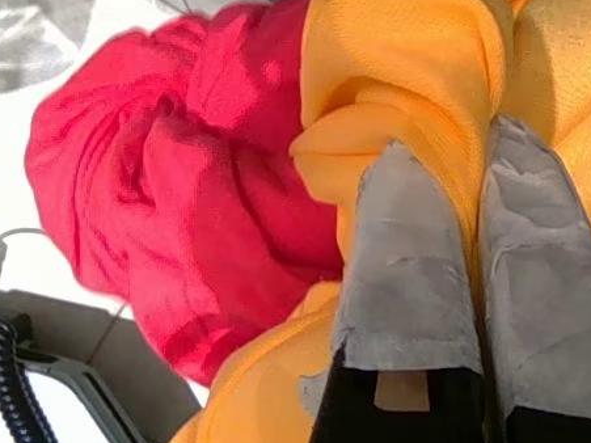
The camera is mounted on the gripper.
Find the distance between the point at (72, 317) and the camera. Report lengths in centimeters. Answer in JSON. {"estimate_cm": 87}
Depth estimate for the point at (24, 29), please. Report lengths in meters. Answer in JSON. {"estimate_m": 0.88}
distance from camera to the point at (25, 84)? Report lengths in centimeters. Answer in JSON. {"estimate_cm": 88}
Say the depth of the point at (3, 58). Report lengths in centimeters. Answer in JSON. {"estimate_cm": 88}
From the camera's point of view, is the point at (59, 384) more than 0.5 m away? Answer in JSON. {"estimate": true}
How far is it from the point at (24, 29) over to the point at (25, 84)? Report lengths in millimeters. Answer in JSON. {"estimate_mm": 56}
